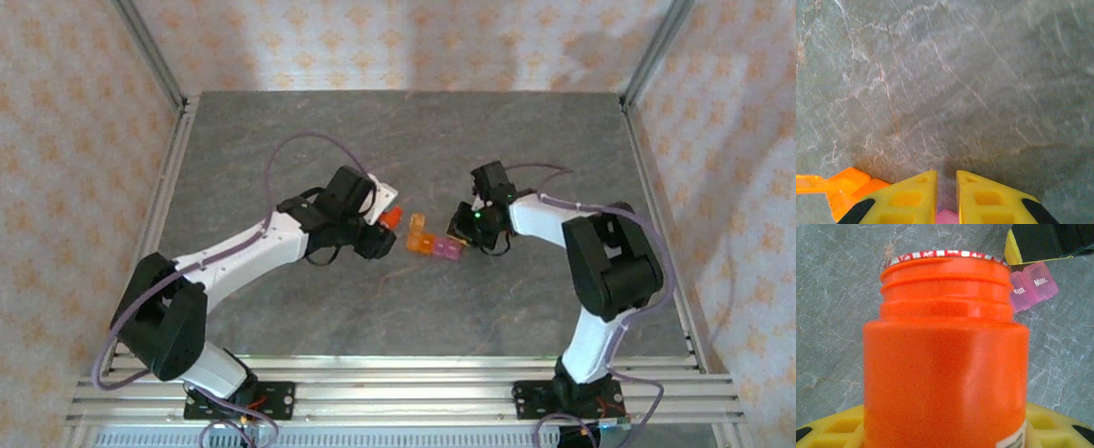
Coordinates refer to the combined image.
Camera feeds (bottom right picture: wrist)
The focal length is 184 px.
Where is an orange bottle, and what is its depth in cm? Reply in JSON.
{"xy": [945, 364], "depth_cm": 4.8}
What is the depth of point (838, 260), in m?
0.200
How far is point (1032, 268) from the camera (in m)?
0.188
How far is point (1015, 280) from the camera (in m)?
0.189
